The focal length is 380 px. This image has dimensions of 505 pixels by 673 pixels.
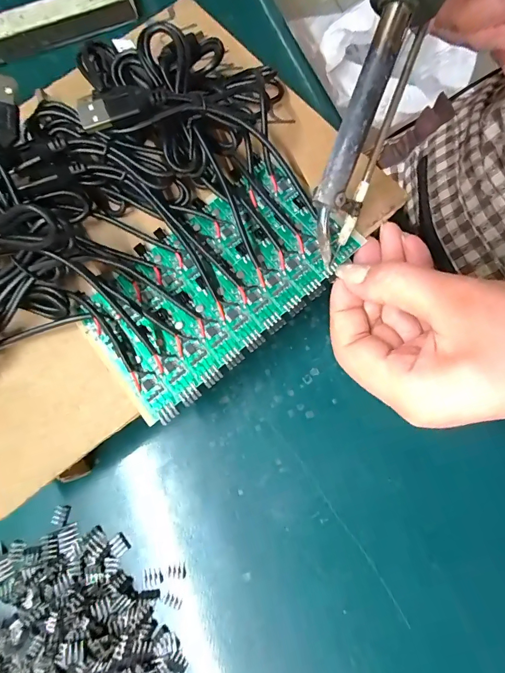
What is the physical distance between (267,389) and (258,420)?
0.017 m

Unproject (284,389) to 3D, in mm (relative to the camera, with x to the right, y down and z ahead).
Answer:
(18, 30, 217)

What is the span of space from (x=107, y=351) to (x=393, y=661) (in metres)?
0.206

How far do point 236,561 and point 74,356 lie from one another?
0.134 metres

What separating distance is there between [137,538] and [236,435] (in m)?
0.075

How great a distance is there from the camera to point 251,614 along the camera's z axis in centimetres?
19.5

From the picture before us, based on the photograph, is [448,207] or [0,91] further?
[448,207]

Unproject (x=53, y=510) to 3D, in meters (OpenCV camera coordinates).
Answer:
(-0.109, 0.095, 0.217)

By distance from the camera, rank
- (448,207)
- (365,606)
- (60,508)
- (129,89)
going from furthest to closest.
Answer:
1. (448,207)
2. (60,508)
3. (365,606)
4. (129,89)

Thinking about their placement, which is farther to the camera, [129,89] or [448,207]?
[448,207]

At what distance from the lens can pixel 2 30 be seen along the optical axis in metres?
0.281

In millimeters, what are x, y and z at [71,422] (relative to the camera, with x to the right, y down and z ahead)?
(-89, 42, 192)

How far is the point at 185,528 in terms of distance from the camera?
0.208 metres

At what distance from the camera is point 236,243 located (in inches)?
7.96

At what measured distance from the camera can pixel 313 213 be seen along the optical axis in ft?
0.655

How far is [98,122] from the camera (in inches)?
6.72

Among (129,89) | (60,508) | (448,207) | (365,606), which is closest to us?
(129,89)

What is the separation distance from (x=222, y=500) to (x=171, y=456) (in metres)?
0.037

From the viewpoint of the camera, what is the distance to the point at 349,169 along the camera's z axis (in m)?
0.166

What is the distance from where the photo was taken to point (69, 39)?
0.295 m

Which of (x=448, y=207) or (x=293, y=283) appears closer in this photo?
(x=293, y=283)

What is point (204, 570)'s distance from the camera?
202 millimetres
